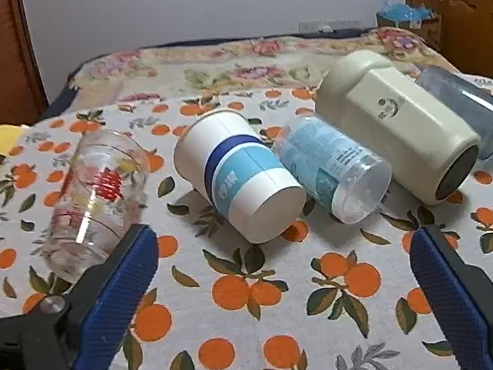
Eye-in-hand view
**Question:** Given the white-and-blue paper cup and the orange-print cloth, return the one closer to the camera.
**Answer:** The orange-print cloth

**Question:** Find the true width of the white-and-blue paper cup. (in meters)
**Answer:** 0.053 meters

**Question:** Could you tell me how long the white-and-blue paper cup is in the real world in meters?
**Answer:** 0.101 meters

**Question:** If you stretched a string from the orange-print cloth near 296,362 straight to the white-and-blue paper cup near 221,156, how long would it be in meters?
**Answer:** 0.139 meters

